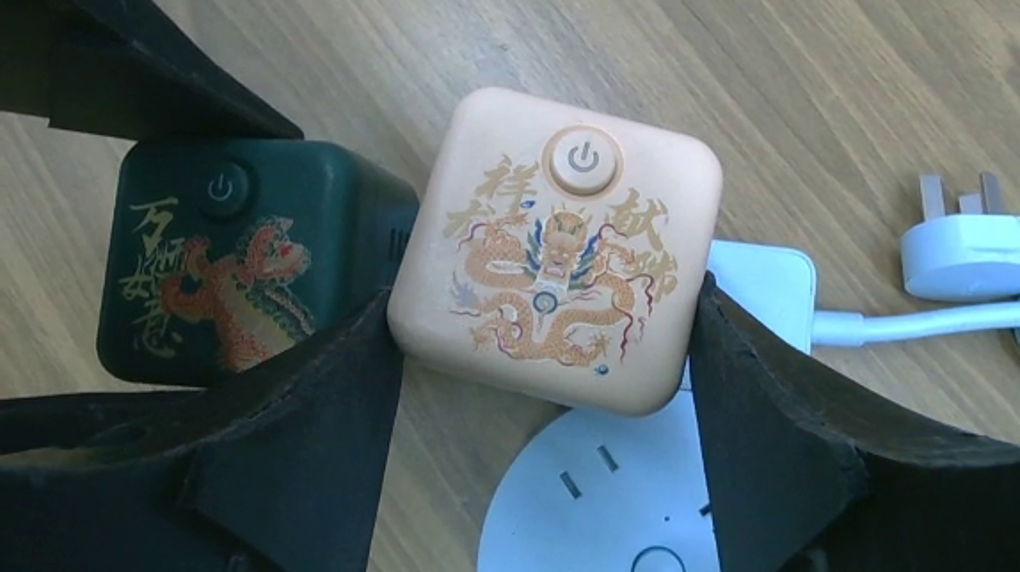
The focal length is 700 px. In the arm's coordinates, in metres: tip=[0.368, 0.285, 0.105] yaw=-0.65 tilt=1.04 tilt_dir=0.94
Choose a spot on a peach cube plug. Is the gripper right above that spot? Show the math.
Peach cube plug: at (560, 247)
Where the gripper would land: (547, 303)
Gap right in the picture ≈ 0.004 m
Gap up in the picture ≈ 0.009 m
Picture right, in the arm's axes = (cos(yaw), sin(yaw)) = (cos(-0.65), sin(-0.65)) = (0.796, -0.605)
Picture up, in the arm's axes = (-sin(yaw), cos(yaw)) = (0.605, 0.796)
Move = gap right · picture right + gap up · picture up = 0.004 · (0.796, -0.605) + 0.009 · (0.605, 0.796) = (0.009, 0.005) m
New position = tip + move = (0.368, 0.285) + (0.009, 0.005) = (0.377, 0.290) m
Length of the move = √(0.009² + 0.005²) = 0.010 m
Lined up (within 0.02 m)? 0.010 < 0.02, so yes
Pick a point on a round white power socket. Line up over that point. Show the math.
Round white power socket: at (622, 546)
Where the gripper would land: (547, 303)
Gap right in the picture ≈ 0.017 m
Gap up in the picture ≈ -0.065 m
Picture right, in the arm's axes = (cos(yaw), sin(yaw)) = (cos(-0.65), sin(-0.65)) = (0.796, -0.605)
Picture up, in the arm's axes = (-sin(yaw), cos(yaw)) = (0.605, 0.796)
Move = gap right · picture right + gap up · picture up = 0.017 · (0.796, -0.605) + (-0.065) · (0.605, 0.796) = (-0.026, -0.062) m
New position = tip + move = (0.368, 0.285) + (-0.026, -0.062) = (0.342, 0.223) m
Length of the move = √((-0.026)² + (-0.062)²) = 0.067 m
Lined up already (within 0.02 m)? 0.067 ≥ 0.02, so no
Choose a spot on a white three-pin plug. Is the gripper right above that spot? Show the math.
White three-pin plug: at (969, 247)
Where the gripper would land: (547, 303)
Gap right in the picture ≈ 0.117 m
Gap up in the picture ≈ 0.016 m
Picture right, in the arm's axes = (cos(yaw), sin(yaw)) = (cos(-0.65), sin(-0.65)) = (0.796, -0.605)
Picture up, in the arm's axes = (-sin(yaw), cos(yaw)) = (0.605, 0.796)
Move = gap right · picture right + gap up · picture up = 0.117 · (0.796, -0.605) + 0.016 · (0.605, 0.796) = (0.103, -0.058) m
New position = tip + move = (0.368, 0.285) + (0.103, -0.058) = (0.471, 0.227) m
Length of the move = √(0.103² + (-0.058)²) = 0.118 m
Lined up (within 0.02 m)? 0.118 ≥ 0.02, so no
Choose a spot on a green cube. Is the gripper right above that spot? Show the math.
Green cube: at (223, 270)
Where the gripper would land: (547, 303)
Gap right in the picture ≈ -0.070 m
Gap up in the picture ≈ 0.007 m
Picture right, in the arm's axes = (cos(yaw), sin(yaw)) = (cos(-0.65), sin(-0.65)) = (0.796, -0.605)
Picture up, in the arm's axes = (-sin(yaw), cos(yaw)) = (0.605, 0.796)
Move = gap right · picture right + gap up · picture up = -0.070 · (0.796, -0.605) + 0.007 · (0.605, 0.796) = (-0.051, 0.048) m
New position = tip + move = (0.368, 0.285) + (-0.051, 0.048) = (0.317, 0.333) m
Length of the move = √((-0.051)² + 0.048²) = 0.070 m
Lined up (within 0.02 m)? 0.070 ≥ 0.02, so no
